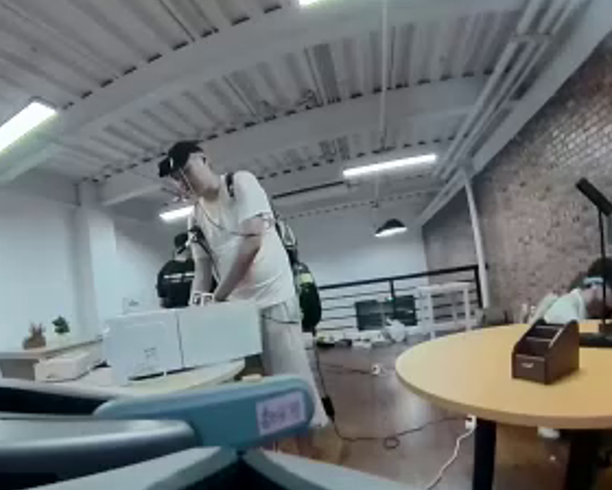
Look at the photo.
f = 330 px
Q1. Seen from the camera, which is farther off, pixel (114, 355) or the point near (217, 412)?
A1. Pixel (114, 355) is further away.

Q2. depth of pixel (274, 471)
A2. Somewhere near 0.08 meters.

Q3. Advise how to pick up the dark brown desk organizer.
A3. grip its outer sides and keep it upright

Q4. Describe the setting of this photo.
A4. It is an indoor open workspace with a corrugated ceiling, strip lights and wooden-topped tables.

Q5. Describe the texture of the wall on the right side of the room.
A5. exposed brick pattern

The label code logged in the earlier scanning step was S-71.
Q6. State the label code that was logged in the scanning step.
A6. S-71

